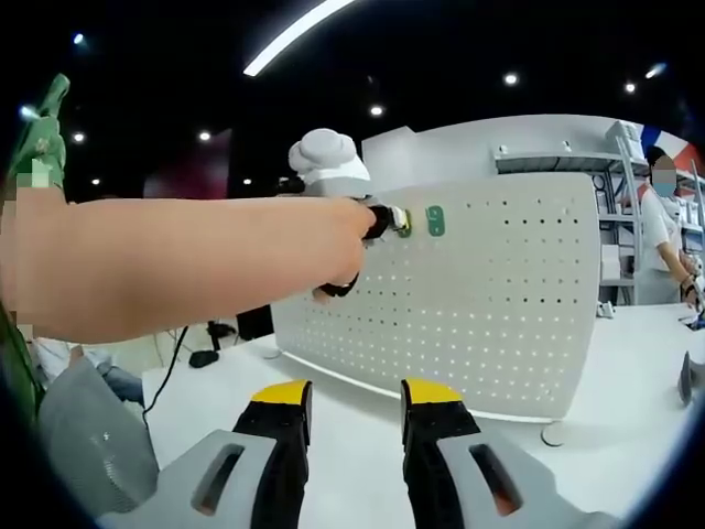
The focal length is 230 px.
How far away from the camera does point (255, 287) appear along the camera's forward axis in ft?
0.350

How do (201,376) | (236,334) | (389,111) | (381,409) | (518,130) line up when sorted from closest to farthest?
(381,409)
(201,376)
(518,130)
(389,111)
(236,334)

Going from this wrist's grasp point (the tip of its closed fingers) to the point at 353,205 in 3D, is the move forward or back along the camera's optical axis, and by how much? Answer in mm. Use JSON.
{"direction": "forward", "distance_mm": 58}

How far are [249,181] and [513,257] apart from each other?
4898 mm

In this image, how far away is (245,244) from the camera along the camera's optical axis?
99 mm

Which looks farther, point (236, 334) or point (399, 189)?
point (236, 334)

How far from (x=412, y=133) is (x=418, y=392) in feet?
10.346

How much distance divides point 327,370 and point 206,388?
30.1cm

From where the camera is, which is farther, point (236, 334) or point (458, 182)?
point (236, 334)

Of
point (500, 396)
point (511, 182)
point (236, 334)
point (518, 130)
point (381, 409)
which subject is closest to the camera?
point (511, 182)

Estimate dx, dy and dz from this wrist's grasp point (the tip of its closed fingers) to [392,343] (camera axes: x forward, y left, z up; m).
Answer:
(0.264, -0.053, -0.068)

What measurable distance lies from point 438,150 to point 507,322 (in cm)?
282.1

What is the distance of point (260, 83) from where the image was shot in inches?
73.64

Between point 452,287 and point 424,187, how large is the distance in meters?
0.152

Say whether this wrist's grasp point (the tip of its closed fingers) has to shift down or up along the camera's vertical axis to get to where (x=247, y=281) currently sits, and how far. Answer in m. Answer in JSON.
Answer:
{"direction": "up", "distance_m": 0.051}

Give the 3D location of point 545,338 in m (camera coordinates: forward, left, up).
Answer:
(0.231, -0.260, -0.091)

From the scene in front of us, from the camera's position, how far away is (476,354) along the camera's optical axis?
300 millimetres

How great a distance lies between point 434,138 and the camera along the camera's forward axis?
2467 millimetres

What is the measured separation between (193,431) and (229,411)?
0.093m

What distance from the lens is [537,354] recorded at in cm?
24.0

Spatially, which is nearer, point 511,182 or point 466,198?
point 511,182

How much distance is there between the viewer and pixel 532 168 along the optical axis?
1687 mm

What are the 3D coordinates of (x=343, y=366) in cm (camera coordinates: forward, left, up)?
(47.8, 2.8, -20.3)

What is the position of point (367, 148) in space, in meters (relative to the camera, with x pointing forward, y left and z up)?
(2.875, -0.155, 1.709)

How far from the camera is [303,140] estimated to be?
180 millimetres

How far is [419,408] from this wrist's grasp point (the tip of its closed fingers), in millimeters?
52

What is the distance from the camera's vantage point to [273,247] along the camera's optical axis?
11.1cm
